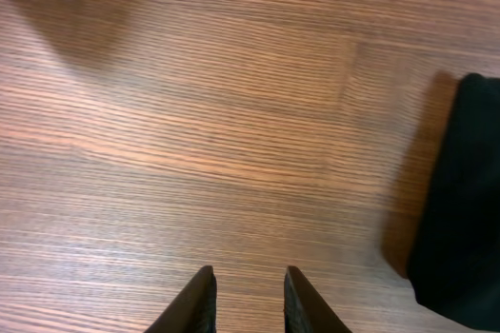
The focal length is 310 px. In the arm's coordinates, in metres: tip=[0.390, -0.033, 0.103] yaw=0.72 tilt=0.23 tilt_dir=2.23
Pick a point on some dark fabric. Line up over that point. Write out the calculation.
Dark fabric: at (482, 269)
Spot straight below the gripper: (248, 184)
Offset right in the picture ≈ 0.145 m
Offset up in the picture ≈ -0.046 m
Picture right, in the arm's axes = (cos(yaw), sin(yaw)) = (cos(0.72), sin(0.72)) = (0.752, 0.659)
Picture up, in the arm's axes = (-sin(yaw), cos(yaw)) = (-0.659, 0.752)
Move = offset right × picture right + offset up × picture up = 0.145 × (0.752, 0.659) + (-0.046) × (-0.659, 0.752) = (0.139, 0.061) m
Target = tip + move = (0.390, -0.033) + (0.139, 0.061) = (0.529, 0.028) m
Distance to move = √(0.139² + 0.061²) = 0.152 m
Lined up already (within 0.02 m)? 0.152 ≥ 0.02, so no
